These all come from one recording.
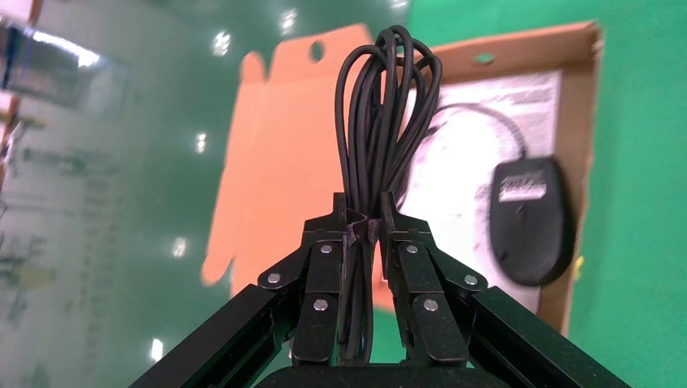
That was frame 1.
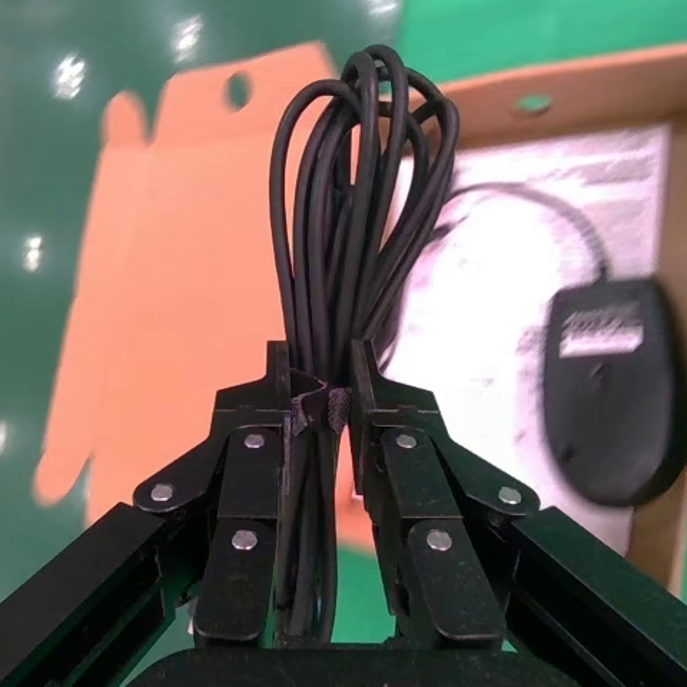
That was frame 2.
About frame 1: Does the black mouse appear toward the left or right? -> right
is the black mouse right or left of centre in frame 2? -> right
